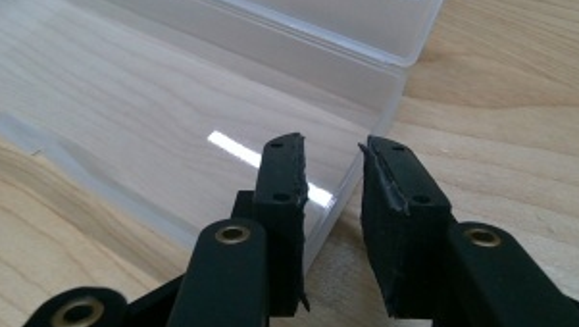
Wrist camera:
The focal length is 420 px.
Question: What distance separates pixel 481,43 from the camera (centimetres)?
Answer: Pixel 481,43 sits about 14.8 centimetres away.

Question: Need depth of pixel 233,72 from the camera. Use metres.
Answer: Depth: 0.147 metres.

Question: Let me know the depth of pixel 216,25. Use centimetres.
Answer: Looks like 15.1 centimetres.

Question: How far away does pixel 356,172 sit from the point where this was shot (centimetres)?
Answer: I'd say 11.4 centimetres.

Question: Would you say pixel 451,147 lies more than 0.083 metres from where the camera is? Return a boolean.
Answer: True

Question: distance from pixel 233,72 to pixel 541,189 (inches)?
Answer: My estimate is 4.1 inches.

